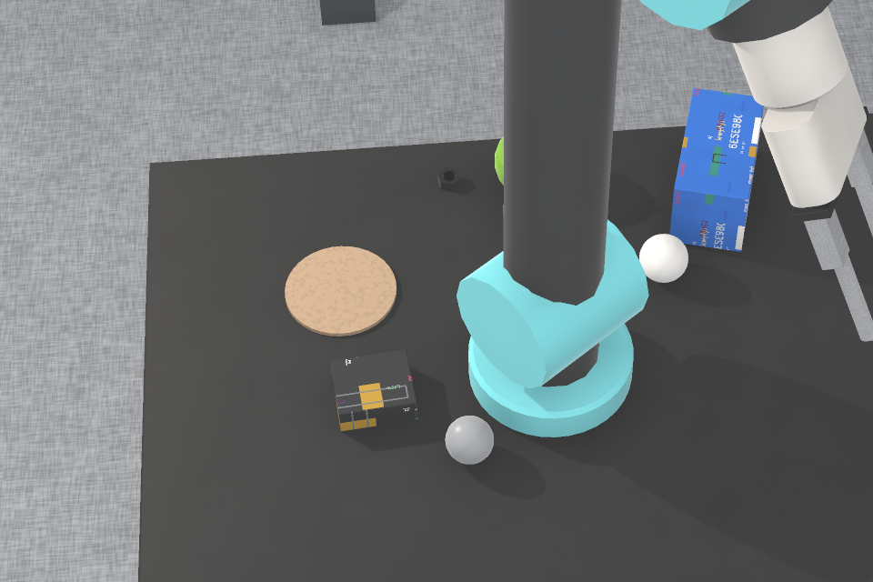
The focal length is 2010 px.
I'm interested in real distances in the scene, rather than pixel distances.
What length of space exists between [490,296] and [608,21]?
12.02 inches

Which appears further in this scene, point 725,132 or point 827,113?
point 725,132

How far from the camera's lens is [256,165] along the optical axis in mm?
1864

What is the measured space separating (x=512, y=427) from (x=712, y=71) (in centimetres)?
152.4

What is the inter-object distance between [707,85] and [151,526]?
165.3cm

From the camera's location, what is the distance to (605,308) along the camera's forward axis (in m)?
1.590

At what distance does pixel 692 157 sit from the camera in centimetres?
175.8

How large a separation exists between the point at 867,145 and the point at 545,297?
0.369 meters

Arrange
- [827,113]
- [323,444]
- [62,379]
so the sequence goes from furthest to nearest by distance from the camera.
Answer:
[62,379]
[323,444]
[827,113]

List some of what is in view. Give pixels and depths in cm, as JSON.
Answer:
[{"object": "box", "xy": [716, 169], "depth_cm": 174.9}, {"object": "ball", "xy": [664, 257], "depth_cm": 173.2}]

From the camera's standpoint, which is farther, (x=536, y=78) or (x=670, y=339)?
(x=670, y=339)

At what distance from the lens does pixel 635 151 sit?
186.2cm

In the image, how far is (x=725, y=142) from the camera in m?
1.769

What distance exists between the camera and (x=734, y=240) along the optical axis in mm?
1772

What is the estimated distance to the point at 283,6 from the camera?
3190 millimetres

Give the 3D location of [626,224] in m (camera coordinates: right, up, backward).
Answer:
(0.171, 0.060, -1.807)

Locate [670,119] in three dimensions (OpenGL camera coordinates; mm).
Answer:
(352, 258, -3014)

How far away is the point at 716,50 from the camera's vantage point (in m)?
3.103
